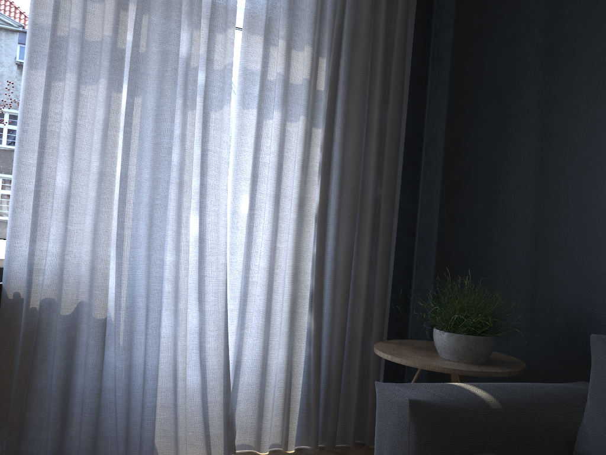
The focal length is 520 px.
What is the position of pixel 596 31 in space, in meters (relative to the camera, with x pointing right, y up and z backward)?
(1.15, 0.80, -2.06)

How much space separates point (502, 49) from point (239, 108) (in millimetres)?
1300

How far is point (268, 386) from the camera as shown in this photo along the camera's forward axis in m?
2.49

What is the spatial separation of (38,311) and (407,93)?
2089 mm

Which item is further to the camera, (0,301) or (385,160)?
(385,160)

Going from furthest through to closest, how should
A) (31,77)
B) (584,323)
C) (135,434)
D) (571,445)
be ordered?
(135,434) > (31,77) > (584,323) > (571,445)

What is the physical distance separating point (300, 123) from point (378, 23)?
2.26 ft

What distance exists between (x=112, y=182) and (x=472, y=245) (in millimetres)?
1714

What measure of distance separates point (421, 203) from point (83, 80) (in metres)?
1.87

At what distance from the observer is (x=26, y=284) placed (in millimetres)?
2101

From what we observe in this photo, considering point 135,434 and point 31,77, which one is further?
point 135,434

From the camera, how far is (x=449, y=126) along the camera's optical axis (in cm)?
286

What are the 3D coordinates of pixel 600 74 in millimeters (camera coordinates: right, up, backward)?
(1148, 619, -2022)

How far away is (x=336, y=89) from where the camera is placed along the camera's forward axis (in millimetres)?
2612

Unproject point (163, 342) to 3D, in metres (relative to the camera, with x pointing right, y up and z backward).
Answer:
(-0.61, -0.47, -2.31)

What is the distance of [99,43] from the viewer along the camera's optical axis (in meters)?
2.21

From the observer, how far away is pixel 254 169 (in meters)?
2.46

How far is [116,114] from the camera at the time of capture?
222cm

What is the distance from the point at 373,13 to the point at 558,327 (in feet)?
5.83

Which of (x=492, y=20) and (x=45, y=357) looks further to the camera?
(x=492, y=20)

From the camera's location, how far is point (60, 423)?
2.15m

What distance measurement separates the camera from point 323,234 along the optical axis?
259 cm

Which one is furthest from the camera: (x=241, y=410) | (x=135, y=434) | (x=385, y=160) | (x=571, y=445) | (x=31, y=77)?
(x=385, y=160)
